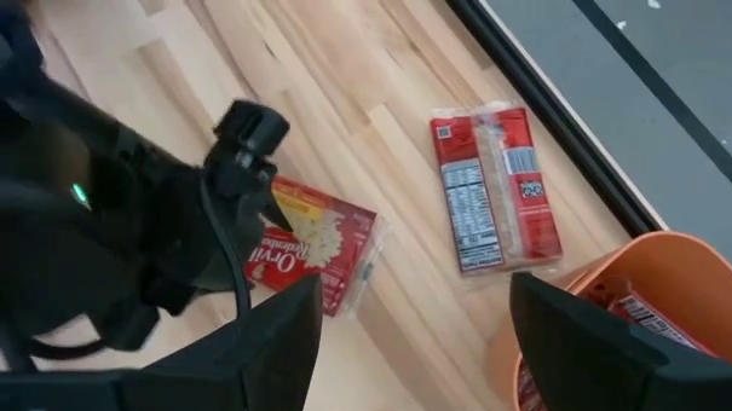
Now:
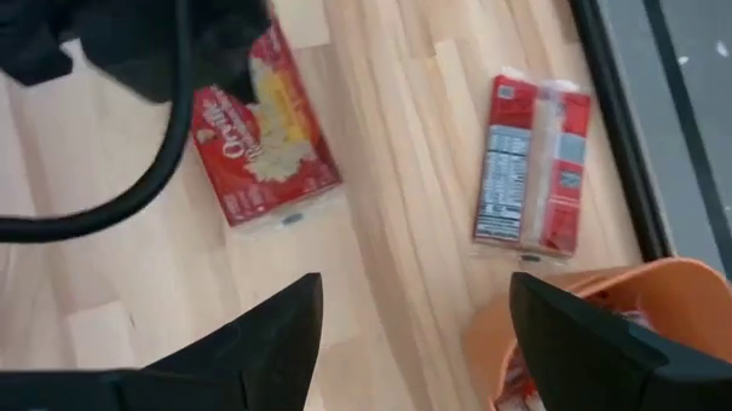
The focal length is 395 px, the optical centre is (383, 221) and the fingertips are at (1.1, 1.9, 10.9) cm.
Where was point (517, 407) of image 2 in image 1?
out of view
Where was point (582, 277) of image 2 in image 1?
[571, 279]
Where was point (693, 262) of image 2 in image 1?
[662, 234]
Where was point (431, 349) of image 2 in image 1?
[461, 398]
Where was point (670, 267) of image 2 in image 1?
[642, 245]
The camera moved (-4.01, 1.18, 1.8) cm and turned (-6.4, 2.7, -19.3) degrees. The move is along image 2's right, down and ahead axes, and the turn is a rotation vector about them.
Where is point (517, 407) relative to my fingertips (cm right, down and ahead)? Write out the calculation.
Match in image 1: out of view, so can't triangulate
Estimated depth ~ 27.6 cm
Right of the camera ~ 9.5 cm
Down from the camera ~ 13.2 cm
From the fingertips = (right, down, depth) - fingertips = (9.5, 13.2, 27.6) - (1.1, 1.9, 10.9) = (8.4, 11.3, 16.7) cm
Between the fingers? no
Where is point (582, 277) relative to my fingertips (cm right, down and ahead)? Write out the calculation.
Match in image 1: (571, 279)
Lens distortion: small
Without the rotation = (571, 279) rotated by (6.4, -2.7, 19.3) degrees = (525, 288)
Parallax in x = 525 - 582 = -57 px
Pixels from centre = 525 - 383 = 142 px
Depth = (focal length * move right - pixels from centre * move ahead) / parallax = (395 * (-4.01) - 142 * 1.8) / (-57) = (-1583.95 - 255.6) / (-57) = -1839.55 / (-57) = 32.3 cm
Right of the camera = (x - centre x) * depth / focal length = (582 - 383) * 32.3 / 395 = 16.3 cm
Down from the camera = (y - centre y) * depth / focal length = (277 - 221) * 32.3 / 395 = 4.6 cm
From the fingertips = (right, down, depth) - fingertips = (16.3, 4.6, 32.3) - (1.1, 1.9, 10.9) = (15.2, 2.7, 21.4) cm
Between the fingers? no
